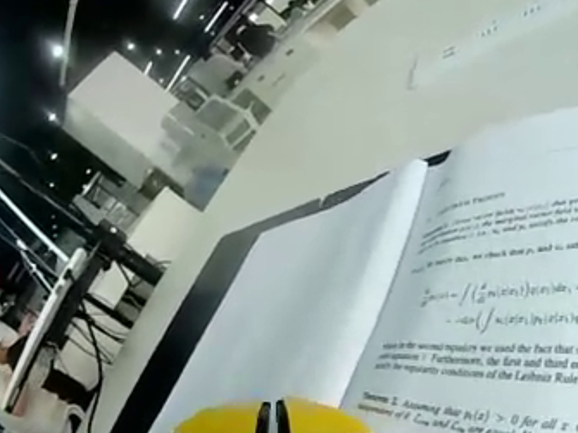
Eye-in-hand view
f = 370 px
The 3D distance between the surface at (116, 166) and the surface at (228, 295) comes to 4.693 meters.
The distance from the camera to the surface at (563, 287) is 0.087 meters.
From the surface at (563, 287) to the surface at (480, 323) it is 0.031 meters.
